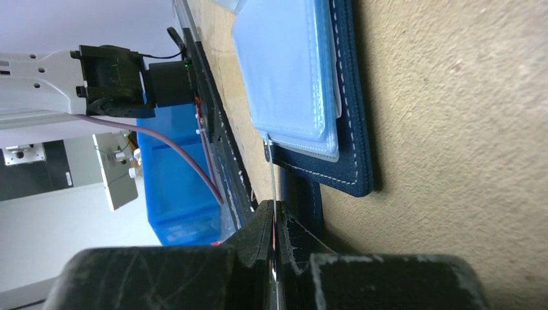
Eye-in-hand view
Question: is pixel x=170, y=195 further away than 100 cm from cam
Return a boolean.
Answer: false

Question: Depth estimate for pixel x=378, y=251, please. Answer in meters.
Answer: 0.086 m

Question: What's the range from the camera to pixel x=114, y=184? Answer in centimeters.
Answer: 122.7 cm

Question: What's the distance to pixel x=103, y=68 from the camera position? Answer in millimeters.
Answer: 339 mm

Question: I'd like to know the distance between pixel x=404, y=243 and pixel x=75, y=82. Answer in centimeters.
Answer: 38.3 cm

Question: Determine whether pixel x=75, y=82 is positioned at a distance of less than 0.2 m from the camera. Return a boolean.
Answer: false

